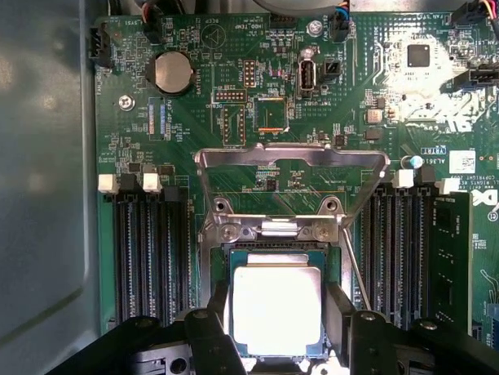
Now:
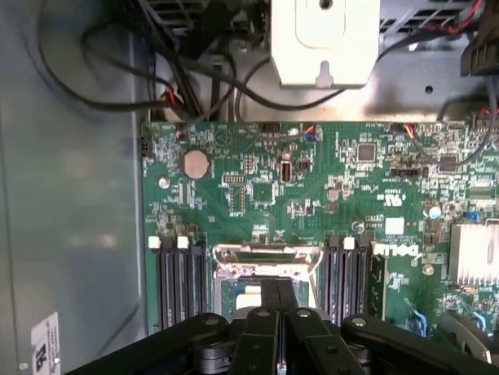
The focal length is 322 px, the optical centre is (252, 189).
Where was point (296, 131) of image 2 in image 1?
[318, 26]
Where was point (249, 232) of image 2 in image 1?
[251, 174]
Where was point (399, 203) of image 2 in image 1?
[468, 128]
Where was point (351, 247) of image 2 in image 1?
[409, 184]
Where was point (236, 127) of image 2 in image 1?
[233, 22]
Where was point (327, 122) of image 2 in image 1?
[361, 14]
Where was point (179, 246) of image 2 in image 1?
[146, 188]
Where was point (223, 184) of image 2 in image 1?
[213, 103]
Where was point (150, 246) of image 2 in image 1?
[101, 189]
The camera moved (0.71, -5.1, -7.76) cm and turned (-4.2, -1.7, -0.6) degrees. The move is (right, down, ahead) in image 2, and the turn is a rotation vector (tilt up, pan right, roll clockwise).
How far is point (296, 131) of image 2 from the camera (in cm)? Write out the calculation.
In image 1: (318, 26)
Lens distortion: small
With the camera's turn undone = (318, 26) rotated by (4.2, 1.7, 0.6) degrees = (333, -5)
Parallax in y = -5 - 131 = -136 px
Pixels from centre = -5 - 189 = -194 px
Depth = (focal length * move down - pixels from centre * move ahead) / parallax = (322 * (-5.1) - (-194) * (-7.76)) / (-136) = (-1642.2 - 1505.44) / (-136) = -3147.64 / (-136) = 23.1 cm
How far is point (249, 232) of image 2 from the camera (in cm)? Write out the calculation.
In image 1: (251, 174)
Lens distortion: small
With the camera's turn undone = (251, 174) rotated by (4.2, 1.7, 0.6) degrees = (261, 150)
Parallax in y = 150 - 232 = -82 px
Pixels from centre = 150 - 189 = -39 px
Depth = (focal length * move down - pixels from centre * move ahead) / parallax = (322 * (-5.1) - (-39) * (-7.76)) / (-82) = (-1642.2 - 302.64) / (-82) = -1944.84 / (-82) = 23.7 cm
